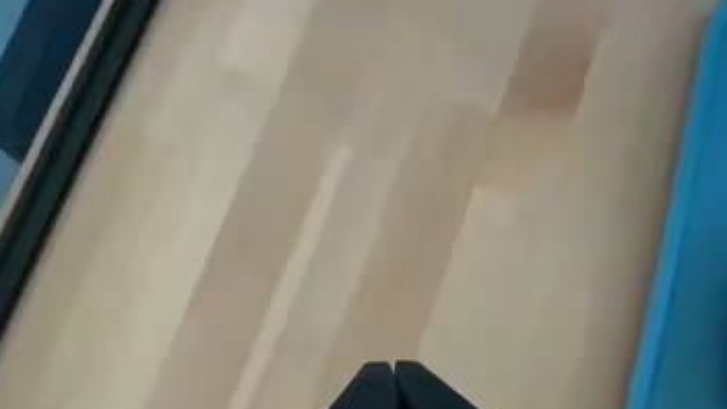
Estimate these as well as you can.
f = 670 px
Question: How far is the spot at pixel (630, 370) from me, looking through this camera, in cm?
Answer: 41.3 cm or so.

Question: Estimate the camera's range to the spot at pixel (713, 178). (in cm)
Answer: I'd say 45.5 cm.

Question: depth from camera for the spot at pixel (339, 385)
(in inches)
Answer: 15.7 in.

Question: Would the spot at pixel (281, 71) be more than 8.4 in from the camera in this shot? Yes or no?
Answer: yes

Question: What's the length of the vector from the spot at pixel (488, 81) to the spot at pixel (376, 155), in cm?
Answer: Just about 9.3 cm.

